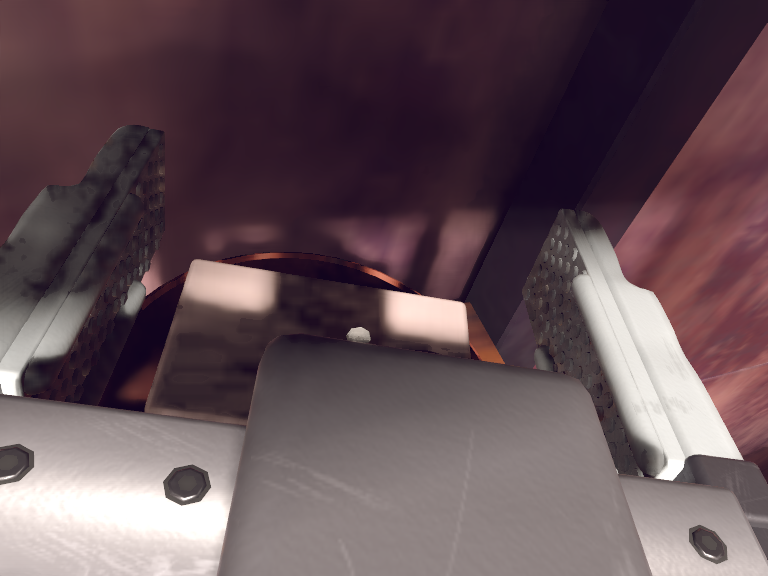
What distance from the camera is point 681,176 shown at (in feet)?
1.215

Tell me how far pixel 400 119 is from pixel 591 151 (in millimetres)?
80

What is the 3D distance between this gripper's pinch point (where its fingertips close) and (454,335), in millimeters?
44

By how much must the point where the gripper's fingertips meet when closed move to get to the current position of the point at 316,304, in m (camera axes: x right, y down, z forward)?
(-0.013, 0.022, 0.015)

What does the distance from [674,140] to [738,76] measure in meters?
0.101

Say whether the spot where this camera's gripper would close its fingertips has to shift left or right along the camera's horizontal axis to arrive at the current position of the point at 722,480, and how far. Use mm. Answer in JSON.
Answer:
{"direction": "right", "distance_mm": 57}

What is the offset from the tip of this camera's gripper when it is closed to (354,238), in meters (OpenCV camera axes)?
(-0.009, -0.007, 0.151)

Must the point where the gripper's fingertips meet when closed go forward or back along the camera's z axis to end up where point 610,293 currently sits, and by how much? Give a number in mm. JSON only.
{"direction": "back", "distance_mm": 27}

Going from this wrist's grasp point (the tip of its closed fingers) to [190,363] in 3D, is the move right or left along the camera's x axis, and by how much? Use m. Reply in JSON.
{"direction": "left", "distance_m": 0.041}

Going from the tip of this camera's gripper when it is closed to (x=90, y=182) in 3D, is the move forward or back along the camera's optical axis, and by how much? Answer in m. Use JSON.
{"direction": "back", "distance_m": 0.038}

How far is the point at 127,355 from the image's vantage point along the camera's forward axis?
19.1cm

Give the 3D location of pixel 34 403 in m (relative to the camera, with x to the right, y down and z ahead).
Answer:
(-0.039, 0.013, 0.070)

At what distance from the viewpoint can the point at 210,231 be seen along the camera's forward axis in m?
0.272

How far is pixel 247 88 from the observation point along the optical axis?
22.6 cm

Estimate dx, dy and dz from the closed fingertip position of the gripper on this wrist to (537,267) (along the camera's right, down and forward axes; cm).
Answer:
(4.5, 1.2, 0.5)

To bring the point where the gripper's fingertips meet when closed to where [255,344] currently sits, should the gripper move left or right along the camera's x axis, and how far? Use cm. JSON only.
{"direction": "left", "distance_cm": 2.7}

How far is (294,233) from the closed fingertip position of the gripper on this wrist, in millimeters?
139

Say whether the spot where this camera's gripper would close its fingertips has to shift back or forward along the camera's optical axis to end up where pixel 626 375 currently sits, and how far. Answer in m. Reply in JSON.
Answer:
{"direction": "back", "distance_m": 0.045}

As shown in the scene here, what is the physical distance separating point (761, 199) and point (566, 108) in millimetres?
240

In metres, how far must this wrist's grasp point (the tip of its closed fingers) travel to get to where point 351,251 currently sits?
0.158
